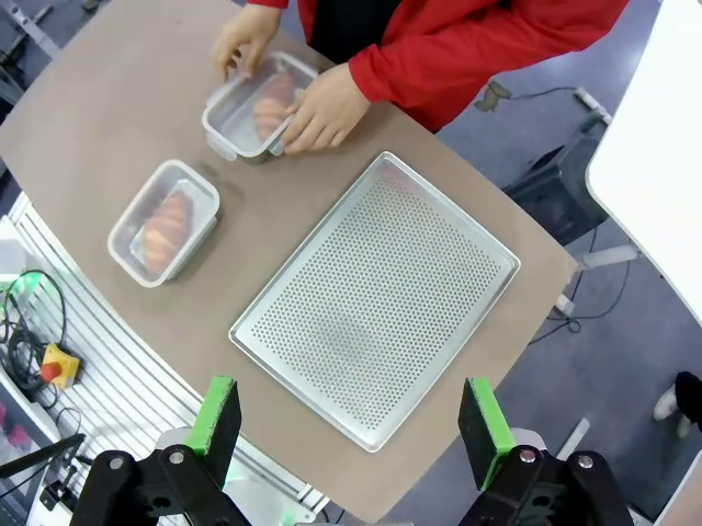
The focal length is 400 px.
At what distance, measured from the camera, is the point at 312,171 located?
65.1 centimetres

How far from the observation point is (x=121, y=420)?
0.726m

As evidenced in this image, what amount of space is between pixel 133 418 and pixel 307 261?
0.531m

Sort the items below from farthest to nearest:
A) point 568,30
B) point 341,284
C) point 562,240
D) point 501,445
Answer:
point 562,240 → point 341,284 → point 568,30 → point 501,445

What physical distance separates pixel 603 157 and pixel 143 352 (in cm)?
104.2

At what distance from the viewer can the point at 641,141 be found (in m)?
0.691

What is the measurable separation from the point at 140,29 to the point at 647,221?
3.839ft

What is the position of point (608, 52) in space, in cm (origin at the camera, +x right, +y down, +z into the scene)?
(148.9, -127.9, 170.7)

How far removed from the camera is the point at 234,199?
25.26 inches

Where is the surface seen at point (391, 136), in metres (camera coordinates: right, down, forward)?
(0.067, -0.236, 0.663)

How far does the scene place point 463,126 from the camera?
161.0 centimetres

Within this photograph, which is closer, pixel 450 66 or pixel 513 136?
pixel 450 66

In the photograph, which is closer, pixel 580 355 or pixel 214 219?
pixel 214 219

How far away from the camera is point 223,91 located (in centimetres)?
60.3

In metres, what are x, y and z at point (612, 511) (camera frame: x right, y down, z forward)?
(0.060, 0.055, 0.065)

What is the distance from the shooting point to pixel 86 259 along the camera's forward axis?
0.621m

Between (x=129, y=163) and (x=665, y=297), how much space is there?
224.4 centimetres

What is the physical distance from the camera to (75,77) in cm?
65.6

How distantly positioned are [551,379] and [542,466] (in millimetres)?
1698

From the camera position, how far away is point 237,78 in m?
0.609

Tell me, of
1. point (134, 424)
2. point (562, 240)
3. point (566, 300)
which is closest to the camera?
point (134, 424)

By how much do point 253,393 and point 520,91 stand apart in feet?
5.780

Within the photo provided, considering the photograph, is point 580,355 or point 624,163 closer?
point 624,163
